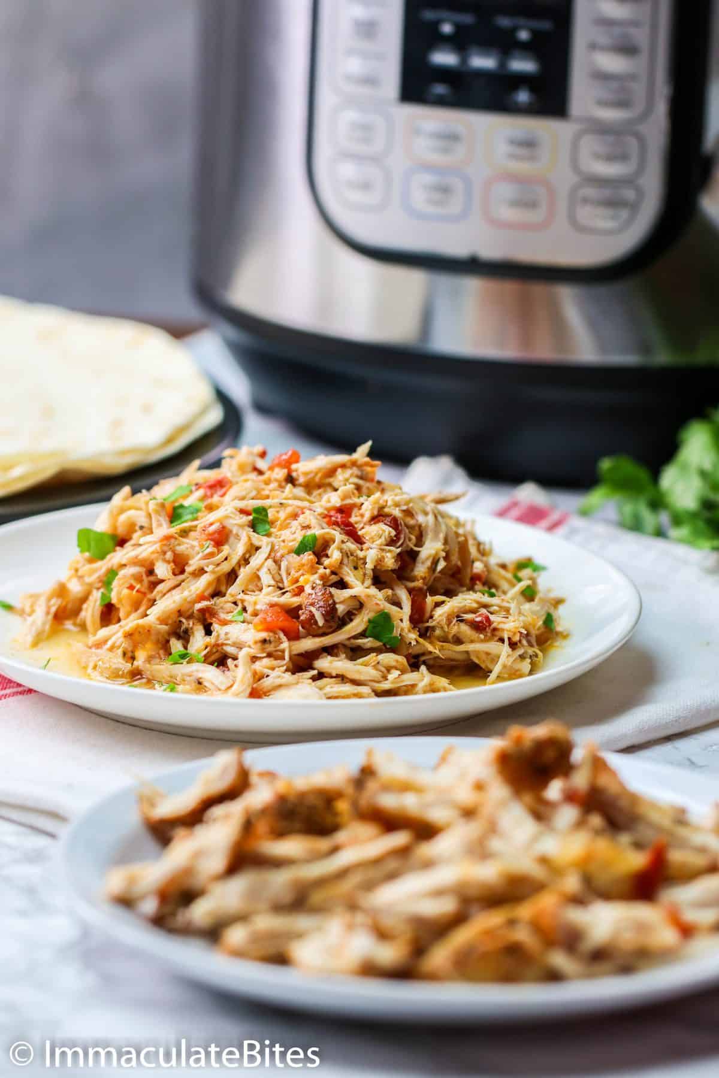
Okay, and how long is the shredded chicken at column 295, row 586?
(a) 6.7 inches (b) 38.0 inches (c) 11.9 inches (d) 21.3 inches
a
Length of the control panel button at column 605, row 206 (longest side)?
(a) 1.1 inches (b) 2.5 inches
a
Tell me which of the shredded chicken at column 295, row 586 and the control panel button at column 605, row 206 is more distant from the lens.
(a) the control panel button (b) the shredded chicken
a
